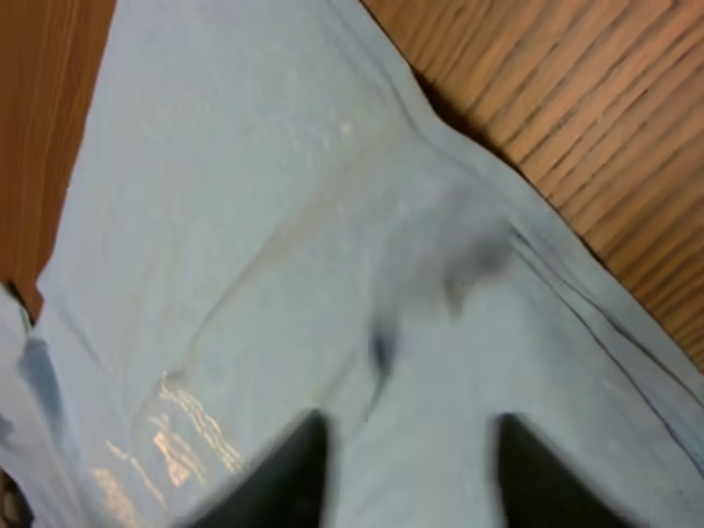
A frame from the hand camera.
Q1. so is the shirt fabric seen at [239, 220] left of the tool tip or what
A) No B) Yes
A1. B

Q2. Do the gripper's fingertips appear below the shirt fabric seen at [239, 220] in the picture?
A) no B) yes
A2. B

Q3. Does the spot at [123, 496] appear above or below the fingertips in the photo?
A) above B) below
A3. B

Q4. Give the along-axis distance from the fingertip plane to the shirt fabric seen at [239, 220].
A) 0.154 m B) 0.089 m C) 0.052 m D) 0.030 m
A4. A

